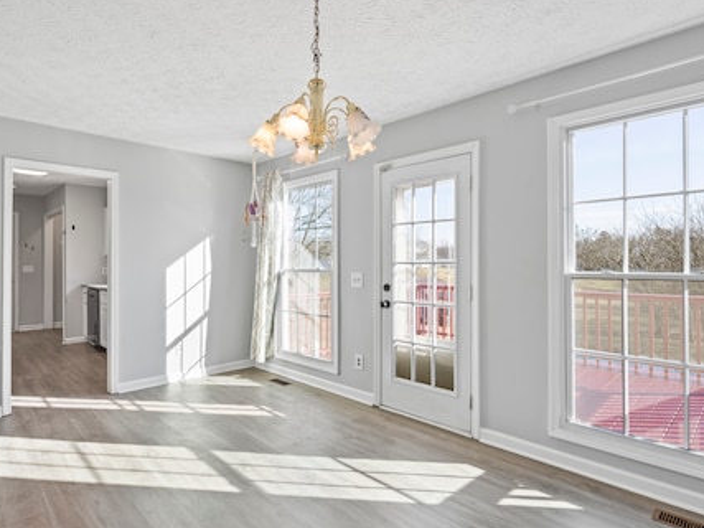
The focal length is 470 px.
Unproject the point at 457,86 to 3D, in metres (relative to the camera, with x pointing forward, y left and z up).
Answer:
(3.36, -0.72, 1.24)

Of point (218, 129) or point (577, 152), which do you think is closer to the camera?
point (577, 152)

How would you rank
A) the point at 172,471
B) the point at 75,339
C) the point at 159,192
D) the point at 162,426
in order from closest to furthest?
the point at 172,471 < the point at 162,426 < the point at 159,192 < the point at 75,339

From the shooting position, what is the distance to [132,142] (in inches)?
175

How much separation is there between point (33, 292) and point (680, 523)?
9098 millimetres

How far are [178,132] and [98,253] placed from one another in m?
4.19

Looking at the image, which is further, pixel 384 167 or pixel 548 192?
pixel 384 167

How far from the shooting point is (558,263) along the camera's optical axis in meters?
3.09

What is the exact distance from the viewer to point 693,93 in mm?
2612

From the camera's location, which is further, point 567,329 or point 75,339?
point 75,339

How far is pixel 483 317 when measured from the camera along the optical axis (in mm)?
3486

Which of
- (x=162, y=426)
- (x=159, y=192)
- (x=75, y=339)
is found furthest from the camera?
(x=75, y=339)

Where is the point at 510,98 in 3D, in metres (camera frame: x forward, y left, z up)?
(3.34, -1.07, 1.14)

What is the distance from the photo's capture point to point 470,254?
3560mm

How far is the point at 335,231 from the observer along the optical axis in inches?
179

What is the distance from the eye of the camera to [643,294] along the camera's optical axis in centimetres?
286

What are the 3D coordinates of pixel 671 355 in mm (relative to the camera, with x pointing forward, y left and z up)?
(2765, -1734, -502)

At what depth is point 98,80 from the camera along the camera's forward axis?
298cm

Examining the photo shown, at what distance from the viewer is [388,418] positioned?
3936mm

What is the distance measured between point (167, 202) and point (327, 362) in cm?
235

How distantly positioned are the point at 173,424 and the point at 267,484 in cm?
127

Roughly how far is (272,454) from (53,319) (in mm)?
6938

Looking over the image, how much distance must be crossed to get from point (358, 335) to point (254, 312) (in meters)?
1.49
